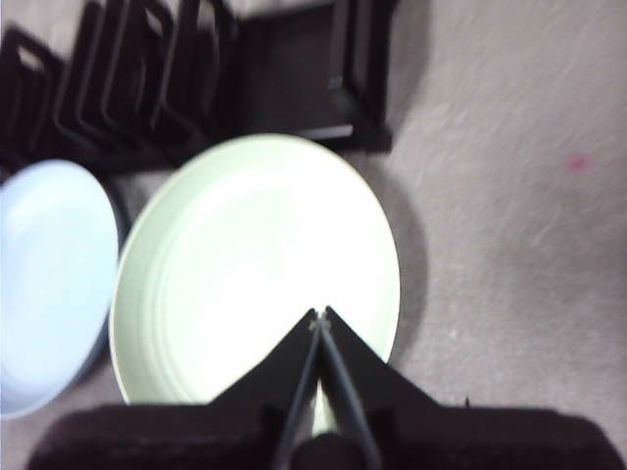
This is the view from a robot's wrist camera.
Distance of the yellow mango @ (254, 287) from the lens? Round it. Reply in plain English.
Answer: The camera can't see the yellow mango from here.
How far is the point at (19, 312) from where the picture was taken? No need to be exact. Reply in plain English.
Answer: The camera sees the point at (19, 312) at a depth of 374 mm.
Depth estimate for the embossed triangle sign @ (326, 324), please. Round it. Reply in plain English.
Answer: There isn't an embossed triangle sign in this view.
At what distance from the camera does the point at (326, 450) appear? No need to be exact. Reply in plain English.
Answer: From where the picture was taken, the point at (326, 450) is about 72 mm away.
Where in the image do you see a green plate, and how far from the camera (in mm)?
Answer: (254, 264), 291 mm
